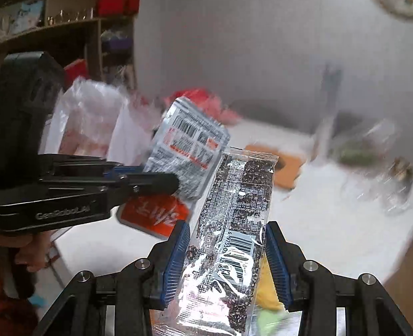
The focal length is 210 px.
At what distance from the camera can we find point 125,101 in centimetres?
41.0

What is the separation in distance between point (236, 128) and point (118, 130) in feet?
1.70

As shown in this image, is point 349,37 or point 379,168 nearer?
point 379,168

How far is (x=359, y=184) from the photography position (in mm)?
442

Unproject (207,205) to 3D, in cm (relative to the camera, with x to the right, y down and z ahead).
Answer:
(0.1, 2.4, 13.0)

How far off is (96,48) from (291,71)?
4.333 feet

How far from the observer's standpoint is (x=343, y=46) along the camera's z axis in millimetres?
767

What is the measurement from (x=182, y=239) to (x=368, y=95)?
1195 mm

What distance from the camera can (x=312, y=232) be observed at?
0.33 metres

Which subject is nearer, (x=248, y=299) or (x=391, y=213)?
(x=248, y=299)

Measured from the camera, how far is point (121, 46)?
124.1 cm

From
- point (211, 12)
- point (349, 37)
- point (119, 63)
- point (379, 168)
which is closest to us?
point (379, 168)

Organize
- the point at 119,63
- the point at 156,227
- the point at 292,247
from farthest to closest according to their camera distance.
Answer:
the point at 119,63 > the point at 156,227 > the point at 292,247

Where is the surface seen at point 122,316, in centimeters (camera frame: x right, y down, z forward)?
(-2.8, 4.6, 4.8)

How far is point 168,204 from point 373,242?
15.22 inches

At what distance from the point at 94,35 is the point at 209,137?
5.015 ft

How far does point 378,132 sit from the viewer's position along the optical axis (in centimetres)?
38.6

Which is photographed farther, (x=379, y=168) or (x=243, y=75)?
(x=243, y=75)

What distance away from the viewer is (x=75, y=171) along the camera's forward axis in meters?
0.14

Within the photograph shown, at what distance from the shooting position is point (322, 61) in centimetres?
88.0

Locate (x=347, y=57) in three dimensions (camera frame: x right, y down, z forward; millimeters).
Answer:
(733, -602, 781)

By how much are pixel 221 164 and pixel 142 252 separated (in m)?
0.24

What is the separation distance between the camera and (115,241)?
32.7cm
